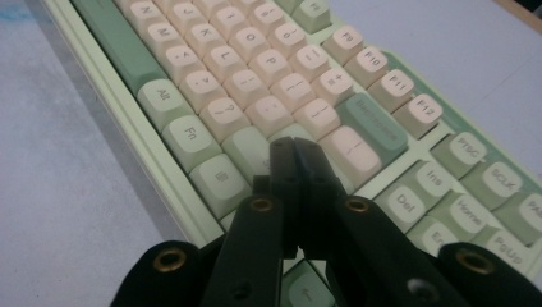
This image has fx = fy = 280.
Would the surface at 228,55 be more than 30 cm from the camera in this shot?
No
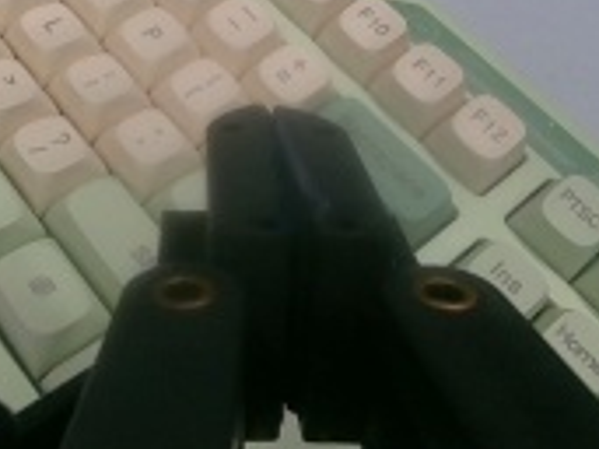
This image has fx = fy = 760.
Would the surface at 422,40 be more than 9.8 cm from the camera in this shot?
Yes
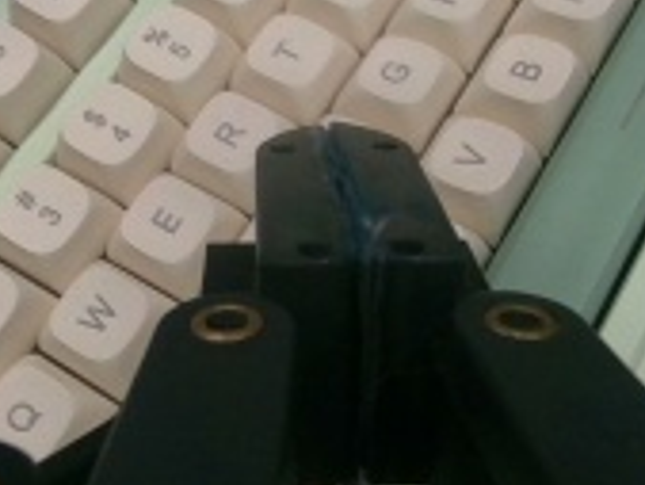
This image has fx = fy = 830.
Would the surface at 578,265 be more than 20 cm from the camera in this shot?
No
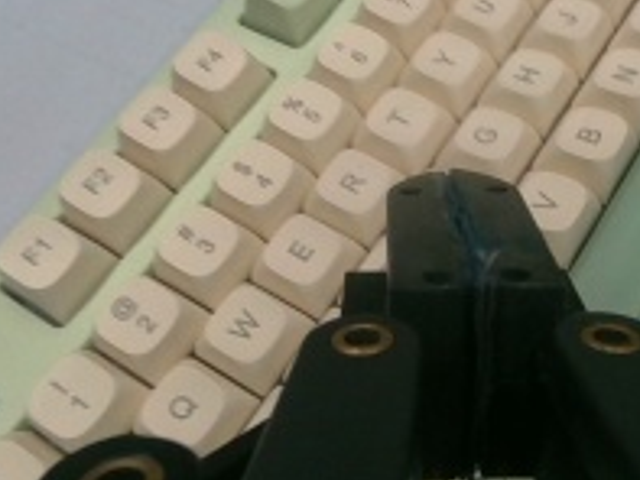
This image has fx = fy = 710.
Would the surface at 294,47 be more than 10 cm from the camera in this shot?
Yes
